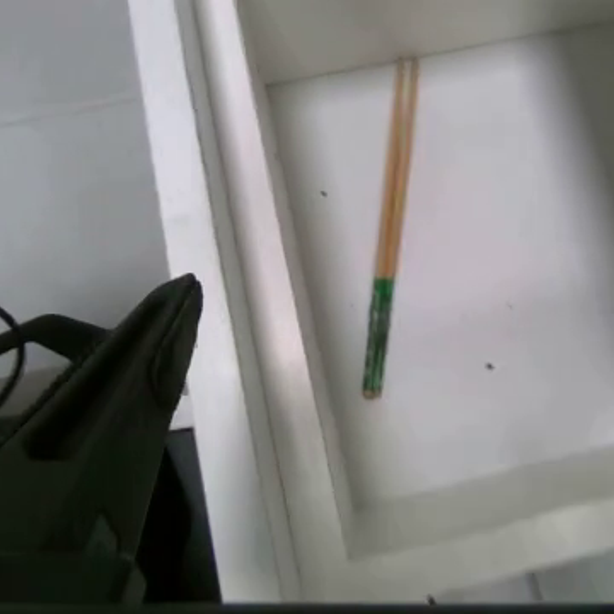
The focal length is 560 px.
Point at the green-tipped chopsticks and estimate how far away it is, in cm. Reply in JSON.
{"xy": [389, 222], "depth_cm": 36.6}
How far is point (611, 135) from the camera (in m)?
0.376
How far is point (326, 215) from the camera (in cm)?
36.8
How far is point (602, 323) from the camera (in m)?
0.349
